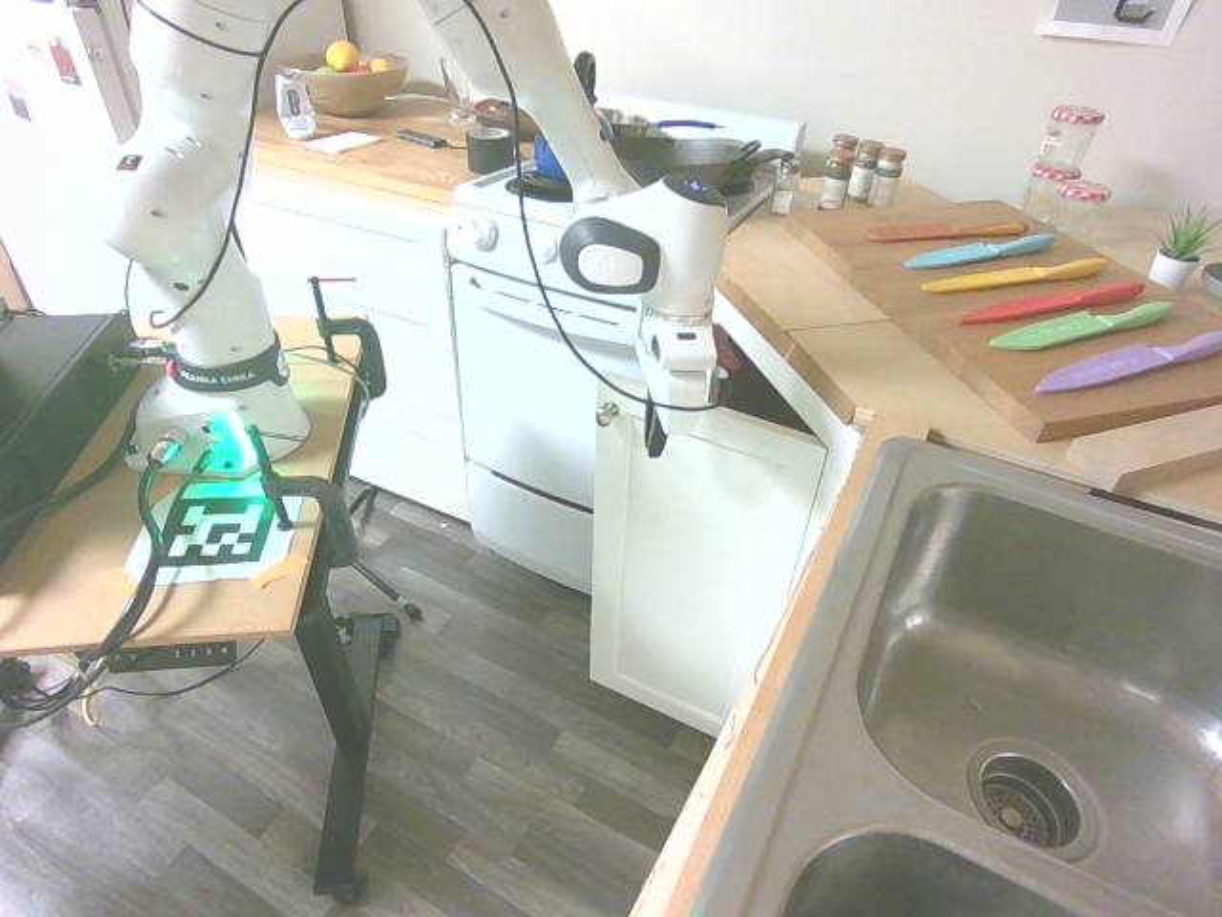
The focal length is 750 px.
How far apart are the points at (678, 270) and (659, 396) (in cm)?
15.3
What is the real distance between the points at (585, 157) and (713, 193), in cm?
16.5
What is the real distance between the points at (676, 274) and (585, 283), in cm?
9.8
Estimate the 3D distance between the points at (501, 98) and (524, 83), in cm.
3.4
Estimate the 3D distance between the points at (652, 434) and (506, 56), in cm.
45.7
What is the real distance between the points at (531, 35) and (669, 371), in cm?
34.8
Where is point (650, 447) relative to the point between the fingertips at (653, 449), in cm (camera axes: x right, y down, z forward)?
-0.6, -0.2, -1.8
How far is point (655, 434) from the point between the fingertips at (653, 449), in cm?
4.1
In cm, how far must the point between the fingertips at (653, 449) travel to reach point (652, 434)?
4.2
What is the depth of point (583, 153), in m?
0.837
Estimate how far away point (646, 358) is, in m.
0.939
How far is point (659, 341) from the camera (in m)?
0.817
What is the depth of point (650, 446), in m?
0.969
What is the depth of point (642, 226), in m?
0.773
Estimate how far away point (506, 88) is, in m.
0.709
